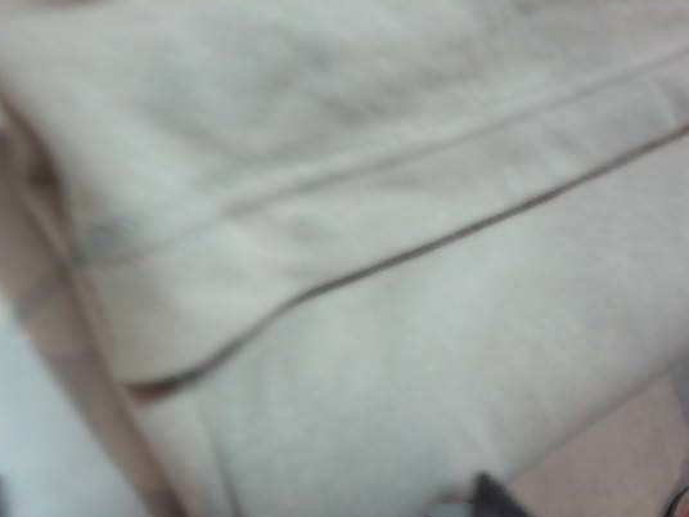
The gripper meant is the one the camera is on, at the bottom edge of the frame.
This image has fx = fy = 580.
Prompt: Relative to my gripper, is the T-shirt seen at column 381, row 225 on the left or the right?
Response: Right

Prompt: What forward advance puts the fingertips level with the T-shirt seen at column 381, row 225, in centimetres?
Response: Approximately 5.6 centimetres

